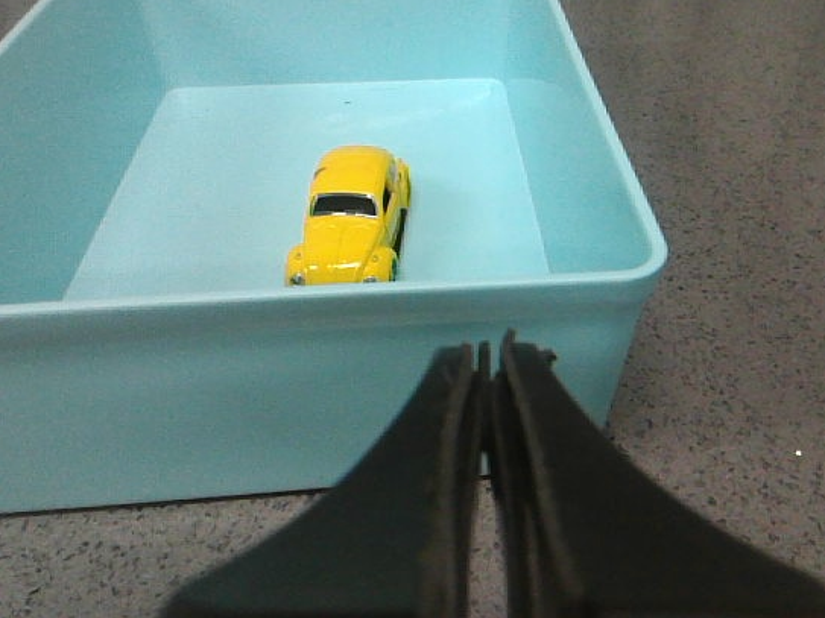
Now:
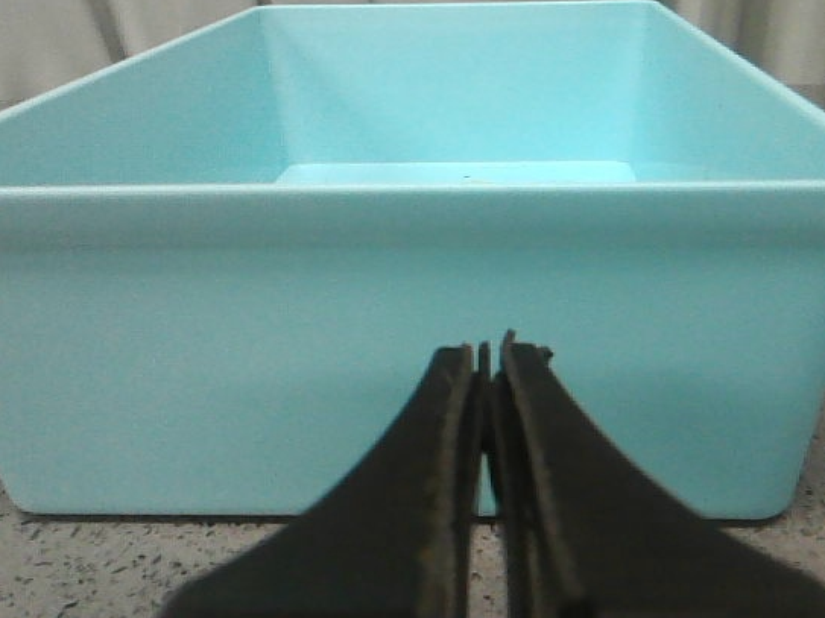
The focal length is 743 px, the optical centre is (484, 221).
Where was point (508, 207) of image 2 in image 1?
[355, 309]
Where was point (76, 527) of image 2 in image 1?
[25, 521]
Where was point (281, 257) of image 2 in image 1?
[169, 350]
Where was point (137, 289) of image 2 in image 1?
[47, 377]
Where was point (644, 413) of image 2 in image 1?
hidden
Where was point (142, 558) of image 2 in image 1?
[85, 544]
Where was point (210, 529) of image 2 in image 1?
[139, 513]
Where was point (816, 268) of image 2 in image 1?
[599, 328]
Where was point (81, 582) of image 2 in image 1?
[39, 570]
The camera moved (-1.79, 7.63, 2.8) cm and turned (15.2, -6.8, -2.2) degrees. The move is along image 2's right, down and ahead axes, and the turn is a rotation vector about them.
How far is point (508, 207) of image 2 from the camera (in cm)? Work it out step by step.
Same point in image 1: (355, 309)
Lens distortion: small
Without the rotation = (355, 309) rotated by (-15.2, 6.8, 2.2) degrees = (432, 514)
Disparity in y = 514 - 207 = 307 px
Pixels from centre = 514 - 221 = 293 px
Depth = (focal length · move down - pixels from centre · move ahead) / disparity = (743 · 7.63 - 293 · 2.8) / 307 = (5669.09 - 820.4) / 307 = 4848.69 / 307 = 15.8 cm
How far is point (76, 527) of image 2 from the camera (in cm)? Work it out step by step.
Same point in image 1: (25, 521)
Lens distortion: small
Without the rotation = (25, 521) rotated by (-15.2, 6.8, 2.2) degrees = (66, 733)
Disparity in y = 733 - 527 = 206 px
Pixels from centre = 733 - 221 = 512 px
Depth = (focal length · move down - pixels from centre · move ahead) / disparity = (743 · 7.63 - 512 · 2.8) / 206 = (5669.09 - 1433.6) / 206 = 4235.49 / 206 = 20.6 cm
